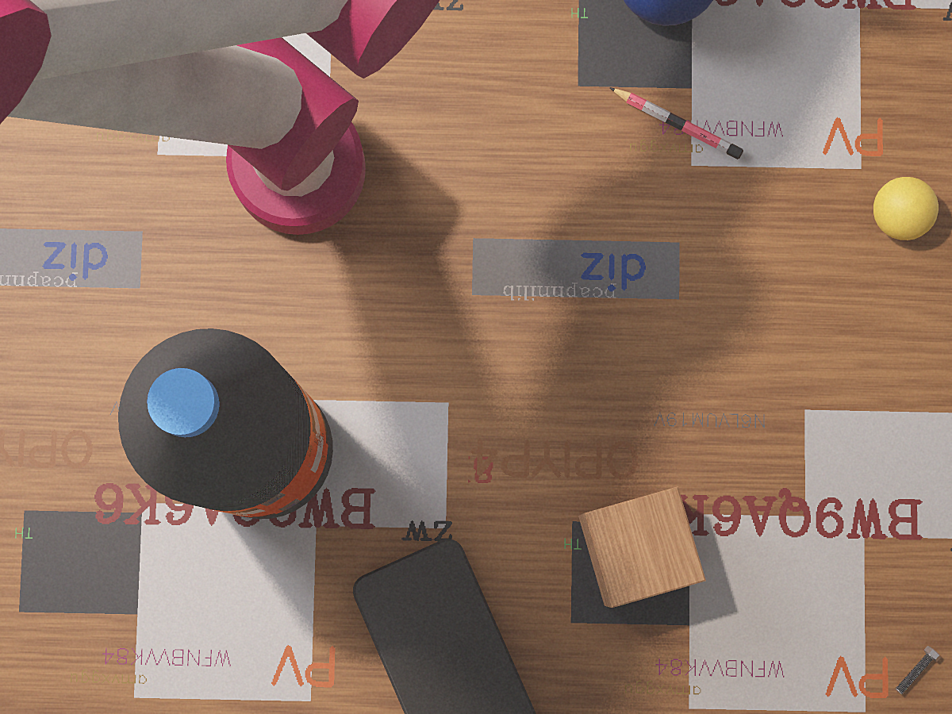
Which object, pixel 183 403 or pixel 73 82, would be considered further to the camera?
pixel 183 403

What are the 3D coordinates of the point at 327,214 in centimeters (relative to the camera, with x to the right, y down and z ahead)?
(-9.2, -8.8, 105.8)

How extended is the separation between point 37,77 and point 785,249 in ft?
2.043

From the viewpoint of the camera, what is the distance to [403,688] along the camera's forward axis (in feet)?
3.435

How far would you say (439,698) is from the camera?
104.6 cm

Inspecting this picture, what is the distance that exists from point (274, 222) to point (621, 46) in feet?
0.831

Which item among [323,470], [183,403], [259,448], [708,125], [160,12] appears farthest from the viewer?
[708,125]

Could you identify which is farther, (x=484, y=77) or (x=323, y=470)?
(x=484, y=77)

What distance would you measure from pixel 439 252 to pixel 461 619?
0.232 meters

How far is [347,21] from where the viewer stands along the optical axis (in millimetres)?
693

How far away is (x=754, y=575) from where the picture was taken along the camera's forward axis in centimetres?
106.5

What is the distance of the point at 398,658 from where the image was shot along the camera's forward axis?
1.049m

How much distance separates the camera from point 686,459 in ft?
3.521

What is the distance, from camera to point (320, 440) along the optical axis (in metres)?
0.977

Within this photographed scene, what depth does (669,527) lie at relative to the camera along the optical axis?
1010mm

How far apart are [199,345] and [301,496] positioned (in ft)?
0.689

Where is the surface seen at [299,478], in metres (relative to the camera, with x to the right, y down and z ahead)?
(-0.097, 0.067, 0.940)
